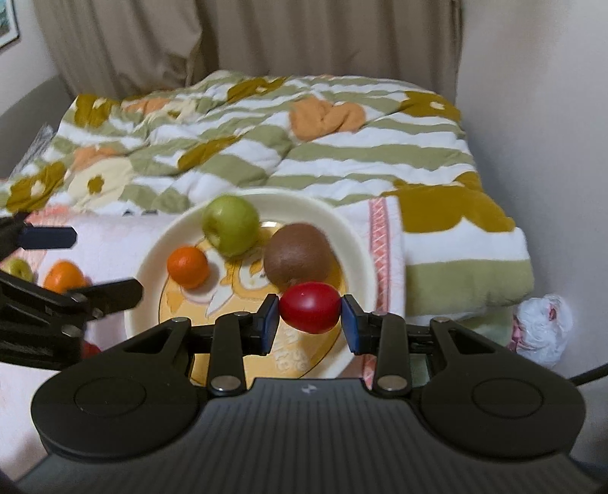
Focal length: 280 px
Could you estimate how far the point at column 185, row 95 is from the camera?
approx. 101.2 cm
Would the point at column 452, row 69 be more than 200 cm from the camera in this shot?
no
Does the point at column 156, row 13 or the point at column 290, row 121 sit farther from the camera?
the point at column 156, row 13
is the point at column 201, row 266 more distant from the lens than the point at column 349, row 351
yes
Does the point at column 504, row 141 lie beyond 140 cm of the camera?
no
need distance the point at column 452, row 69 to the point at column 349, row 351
approx. 121.5 cm
